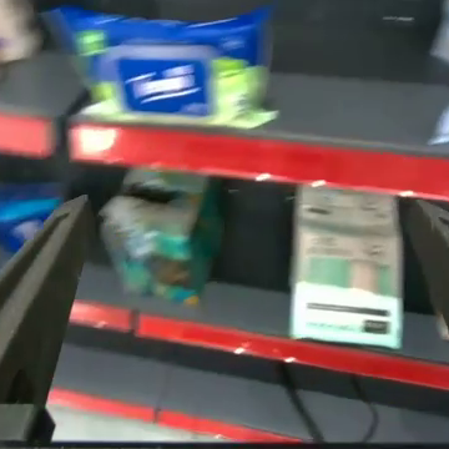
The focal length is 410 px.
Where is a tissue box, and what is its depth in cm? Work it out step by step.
Position in the image: (346, 257)
Opposite edges: (293, 264), (399, 269)
Span in pixels = sqrt((399 - 293)**2 + (269 - 264)**2) = 106 px
Real span ~ 17.7 cm
Depth = focal length * real span / span in pixels = 410 * 17.7 / 106 = 68.5 cm
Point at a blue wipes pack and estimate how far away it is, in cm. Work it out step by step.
Position in the image: (171, 70)
Opposite edges: (79, 67), (267, 67)
Span in pixels = 267 - 79 = 188 px
Real span ~ 18.9 cm
Depth = focal length * real span / span in pixels = 410 * 18.9 / 188 = 41.2 cm
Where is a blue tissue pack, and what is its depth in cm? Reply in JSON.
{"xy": [16, 205], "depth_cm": 69.8}
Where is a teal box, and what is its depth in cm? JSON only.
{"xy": [161, 217], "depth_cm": 61.4}
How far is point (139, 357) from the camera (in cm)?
101.7
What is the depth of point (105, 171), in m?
0.86
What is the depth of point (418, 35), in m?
0.56
